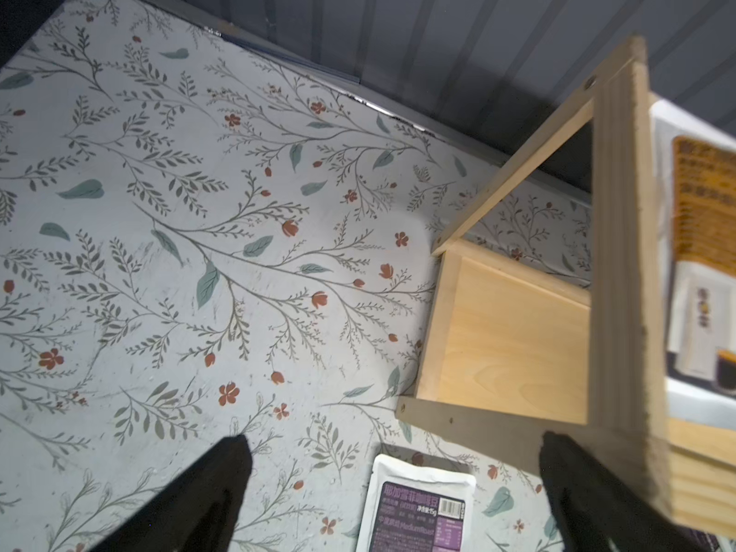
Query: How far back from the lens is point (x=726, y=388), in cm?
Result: 9.6 centimetres
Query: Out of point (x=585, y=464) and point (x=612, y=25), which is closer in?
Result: Point (x=585, y=464)
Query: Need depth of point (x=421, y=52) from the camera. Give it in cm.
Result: 35.5 centimetres
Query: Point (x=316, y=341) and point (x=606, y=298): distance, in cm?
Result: 23.4 centimetres
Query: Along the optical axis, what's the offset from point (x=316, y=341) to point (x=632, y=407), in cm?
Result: -20.6 centimetres
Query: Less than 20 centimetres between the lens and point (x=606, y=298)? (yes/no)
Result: Yes
